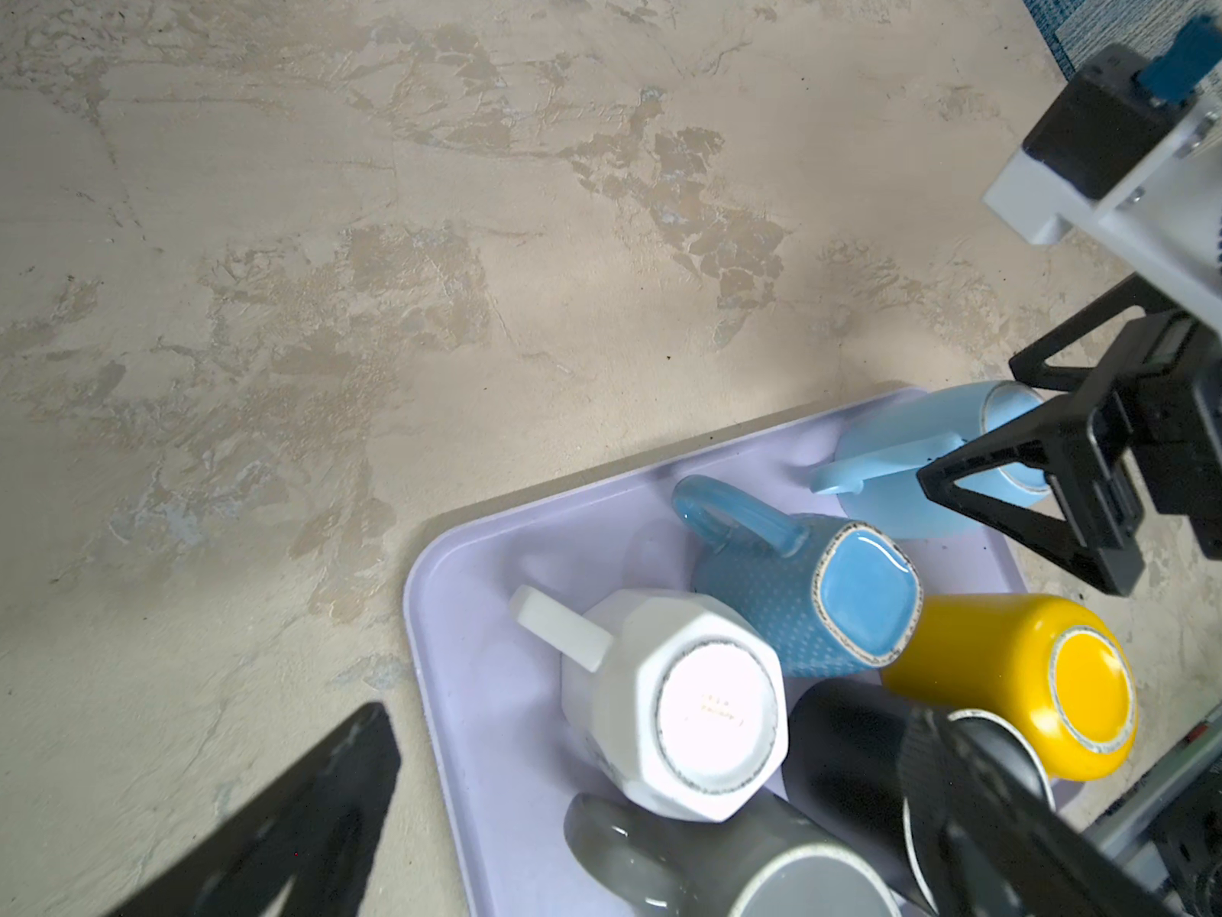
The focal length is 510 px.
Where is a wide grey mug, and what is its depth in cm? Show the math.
Position in the image: (761, 864)
Edge pixels: (573, 853), (855, 853)
Apparent span = 855 - 573 = 282 px
Real span ≈ 10.0 cm
Distance from the camera = focal length × real span / apparent span = 510 × 10.0 / 282 = 18.1 cm
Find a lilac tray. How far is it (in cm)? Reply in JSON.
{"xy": [593, 539], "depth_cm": 28.8}
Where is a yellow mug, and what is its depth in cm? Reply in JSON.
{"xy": [1021, 657], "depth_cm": 24.1}
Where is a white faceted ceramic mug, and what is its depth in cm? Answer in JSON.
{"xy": [670, 670], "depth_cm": 17.3}
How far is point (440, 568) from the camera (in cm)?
26.3
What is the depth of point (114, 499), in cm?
23.4
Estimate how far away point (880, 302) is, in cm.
39.9
